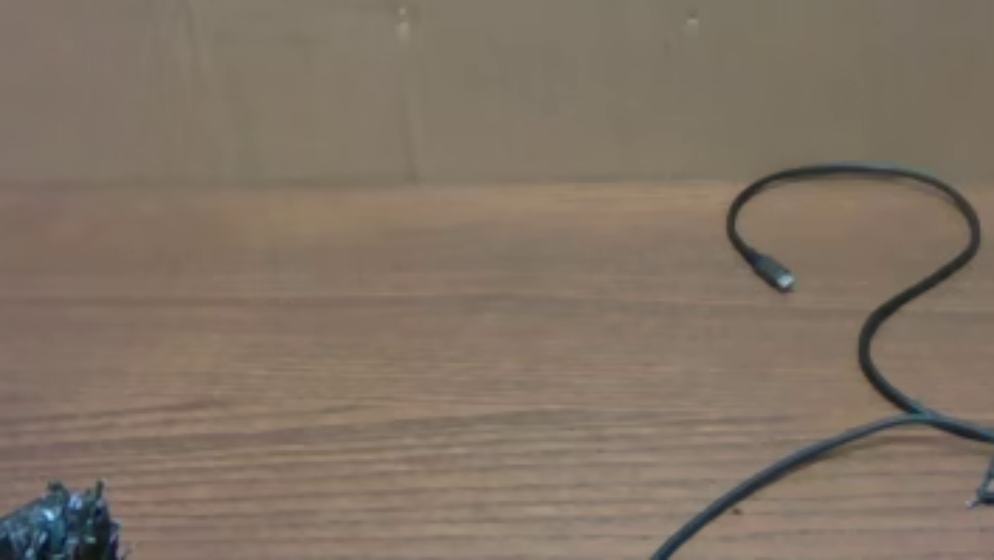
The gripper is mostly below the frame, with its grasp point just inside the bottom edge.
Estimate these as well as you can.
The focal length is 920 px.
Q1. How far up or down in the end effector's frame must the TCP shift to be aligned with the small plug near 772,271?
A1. down by 168 millimetres

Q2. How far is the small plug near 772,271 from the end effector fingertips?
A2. roughly 425 millimetres

